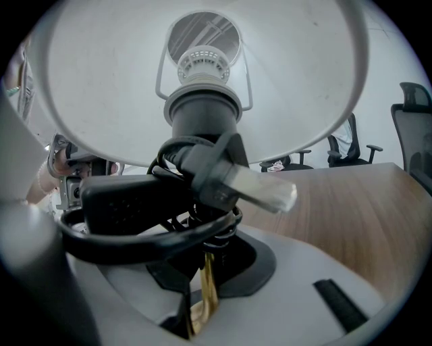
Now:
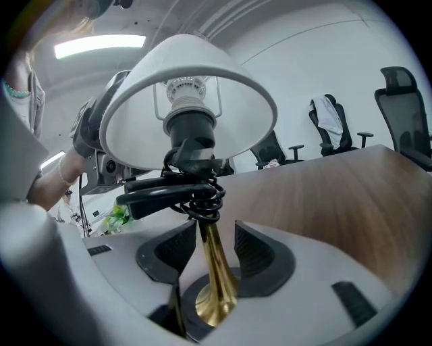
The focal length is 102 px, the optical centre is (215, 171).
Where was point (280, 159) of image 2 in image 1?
[285, 162]
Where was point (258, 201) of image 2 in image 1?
[259, 208]
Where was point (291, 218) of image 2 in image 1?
[294, 235]
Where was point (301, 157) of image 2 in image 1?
[307, 162]
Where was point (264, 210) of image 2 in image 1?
[266, 221]
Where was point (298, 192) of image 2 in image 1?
[305, 205]
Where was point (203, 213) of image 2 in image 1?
moved
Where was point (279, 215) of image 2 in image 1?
[282, 229]
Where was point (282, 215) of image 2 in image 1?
[285, 229]
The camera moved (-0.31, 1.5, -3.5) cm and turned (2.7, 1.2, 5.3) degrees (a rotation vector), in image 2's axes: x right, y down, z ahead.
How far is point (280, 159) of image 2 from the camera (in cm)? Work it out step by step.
Same point in image 1: (285, 162)
Lens distortion: too large to triangulate
Depth ≈ 138.1 cm
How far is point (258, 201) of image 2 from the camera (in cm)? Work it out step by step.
Same point in image 1: (259, 208)
Lens distortion: small
Corrected for the turn = (259, 208) rotated by (-2.7, -1.2, -5.3) degrees = (261, 209)
Parallax in y = 209 - 201 = 8 px, too small to triangulate
Depth ≈ 31.6 cm
